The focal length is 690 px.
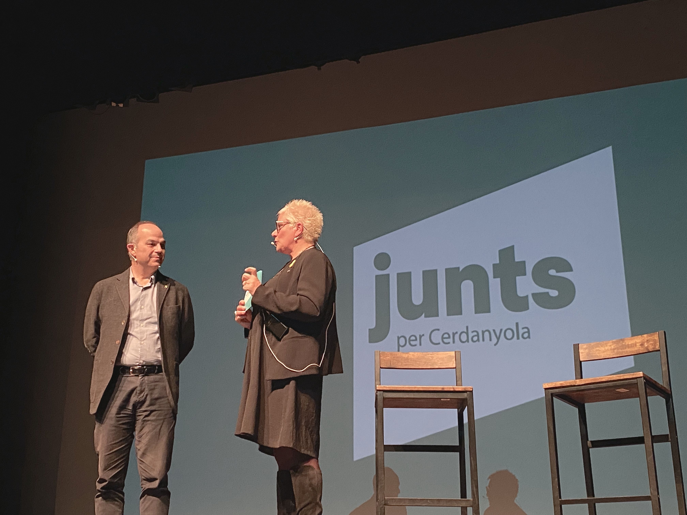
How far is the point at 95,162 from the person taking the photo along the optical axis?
16.2ft

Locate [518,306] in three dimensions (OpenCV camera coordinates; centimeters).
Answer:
(93, 26, 367)

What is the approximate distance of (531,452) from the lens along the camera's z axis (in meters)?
3.46

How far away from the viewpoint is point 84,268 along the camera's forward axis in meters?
4.75

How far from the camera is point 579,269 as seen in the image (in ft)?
11.7

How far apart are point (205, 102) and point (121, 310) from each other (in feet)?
7.52

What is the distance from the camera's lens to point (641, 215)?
3545 mm

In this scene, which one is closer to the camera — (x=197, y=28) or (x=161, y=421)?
(x=161, y=421)

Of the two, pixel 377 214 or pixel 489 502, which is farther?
pixel 377 214

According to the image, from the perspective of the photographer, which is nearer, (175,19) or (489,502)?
(489,502)

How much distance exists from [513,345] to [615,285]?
59 cm

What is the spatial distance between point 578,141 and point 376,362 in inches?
65.8

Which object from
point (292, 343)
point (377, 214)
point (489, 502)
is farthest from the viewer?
point (377, 214)

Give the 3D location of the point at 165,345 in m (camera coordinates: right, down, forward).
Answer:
(-0.73, 0.36, 2.84)

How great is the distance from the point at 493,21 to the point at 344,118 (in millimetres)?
1051

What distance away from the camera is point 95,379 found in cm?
277

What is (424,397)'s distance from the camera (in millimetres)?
2818

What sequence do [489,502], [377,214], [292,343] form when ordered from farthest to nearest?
[377,214] > [489,502] > [292,343]

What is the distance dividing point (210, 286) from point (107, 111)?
165 cm

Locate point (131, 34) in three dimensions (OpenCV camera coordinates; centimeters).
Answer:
(-131, -138, 429)

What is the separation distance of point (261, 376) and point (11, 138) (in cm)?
351

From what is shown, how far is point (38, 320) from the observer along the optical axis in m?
4.72

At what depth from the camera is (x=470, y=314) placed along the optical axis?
3.76 m
